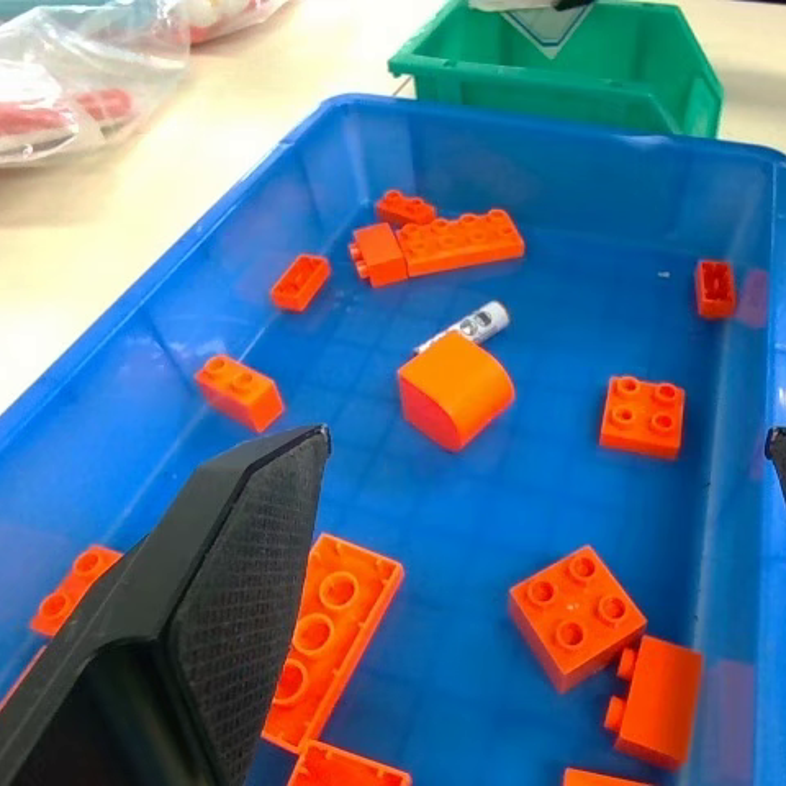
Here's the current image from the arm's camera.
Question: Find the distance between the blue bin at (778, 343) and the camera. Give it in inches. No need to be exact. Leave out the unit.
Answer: 8

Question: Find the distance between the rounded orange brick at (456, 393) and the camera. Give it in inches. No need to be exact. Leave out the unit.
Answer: 9

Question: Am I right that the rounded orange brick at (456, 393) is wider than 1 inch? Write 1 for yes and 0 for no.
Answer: 1

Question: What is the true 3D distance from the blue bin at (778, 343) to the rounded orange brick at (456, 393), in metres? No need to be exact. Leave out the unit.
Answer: 0.11

